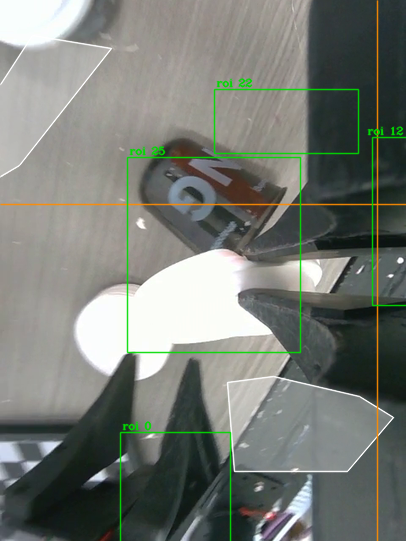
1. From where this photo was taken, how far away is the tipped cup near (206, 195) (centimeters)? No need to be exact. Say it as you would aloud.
twenty-four centimetres
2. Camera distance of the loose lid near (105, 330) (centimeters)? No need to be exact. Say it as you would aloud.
thirty-five centimetres
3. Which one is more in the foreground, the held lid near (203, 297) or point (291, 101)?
the held lid near (203, 297)
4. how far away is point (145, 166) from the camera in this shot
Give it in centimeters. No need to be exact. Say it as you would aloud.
thirty-two centimetres
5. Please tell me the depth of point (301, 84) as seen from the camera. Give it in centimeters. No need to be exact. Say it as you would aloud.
twenty-eight centimetres
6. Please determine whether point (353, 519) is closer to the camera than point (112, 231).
yes
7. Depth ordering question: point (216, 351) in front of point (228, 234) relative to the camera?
no
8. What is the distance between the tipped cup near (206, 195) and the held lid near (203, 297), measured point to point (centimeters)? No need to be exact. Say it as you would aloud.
twelve centimetres
